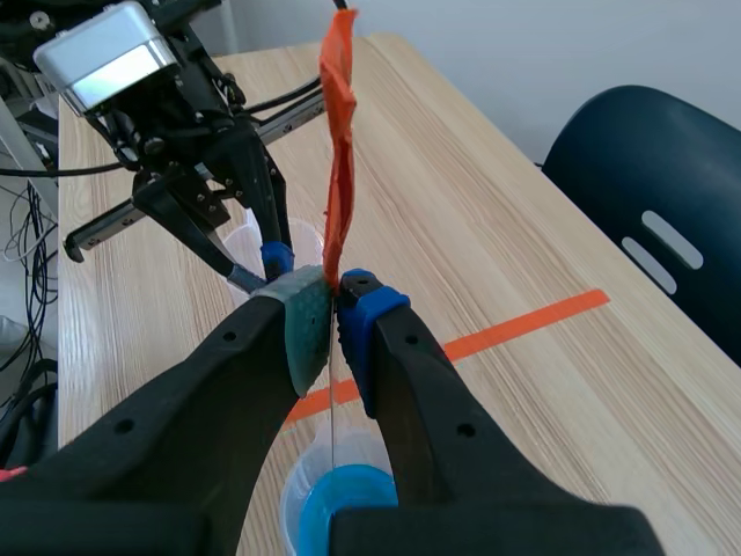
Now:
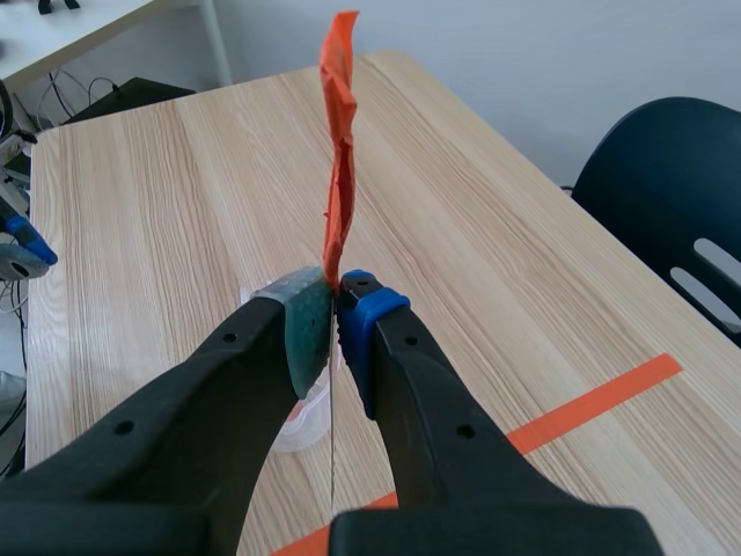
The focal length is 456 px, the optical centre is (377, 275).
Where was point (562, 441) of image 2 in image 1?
[503, 346]
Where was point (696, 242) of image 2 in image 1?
[643, 214]
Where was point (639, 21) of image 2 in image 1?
[613, 23]
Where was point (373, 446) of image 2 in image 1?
hidden
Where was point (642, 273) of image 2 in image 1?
[587, 228]
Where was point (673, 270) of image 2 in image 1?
[624, 239]
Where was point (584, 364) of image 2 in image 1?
[529, 292]
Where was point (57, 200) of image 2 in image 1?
[82, 140]
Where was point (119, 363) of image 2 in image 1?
[137, 269]
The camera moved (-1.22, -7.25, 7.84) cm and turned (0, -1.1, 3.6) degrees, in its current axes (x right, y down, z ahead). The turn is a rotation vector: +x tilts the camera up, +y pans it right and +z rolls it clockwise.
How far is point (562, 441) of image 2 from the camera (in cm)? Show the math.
Match in image 1: (503, 346)
Lens distortion: small
Corrected for the turn = (503, 346) rotated by (0, 1.1, -3.6) degrees = (517, 338)
Shift in y = 338 - 441 = -103 px
Pixels from centre = 338 - 275 = 63 px
Depth = (focal length · move down - pixels from centre · move ahead) / shift = (456 · (-7.25) - 63 · 7.84) / (-103) = (-3306 - 493.92) / (-103) = -3799.92 / (-103) = 36.9 cm
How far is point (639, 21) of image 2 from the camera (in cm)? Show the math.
Match in image 1: (613, 23)
Lens distortion: small
Corrected for the turn = (613, 23) rotated by (0, 1.1, -3.6) degrees = (608, 6)
Shift in x = 608 - 639 = -31 px
Pixels from centre = 608 - 377 = 231 px
Depth = (focal length · move right - pixels from centre · move ahead) / shift = (456 · (-1.22) - 231 · 7.84) / (-31) = (-556.32 - 1811.04) / (-31) = -2367.36 / (-31) = 76.4 cm
